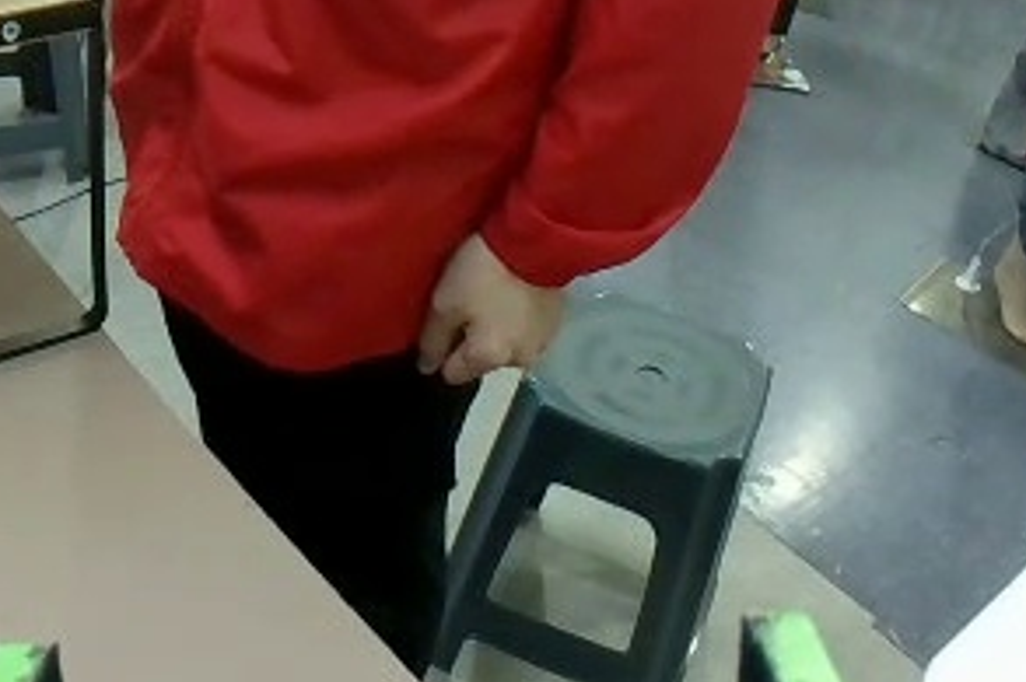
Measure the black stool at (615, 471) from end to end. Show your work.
Actual size ~ 42.5 cm
Opposite edges: (547, 669), (670, 315)
Apparent size = sqrt((670 - 547)**2 + (669 - 315)**2) = 375 px
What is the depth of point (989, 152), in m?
2.90
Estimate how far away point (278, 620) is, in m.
0.45
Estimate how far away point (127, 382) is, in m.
0.55
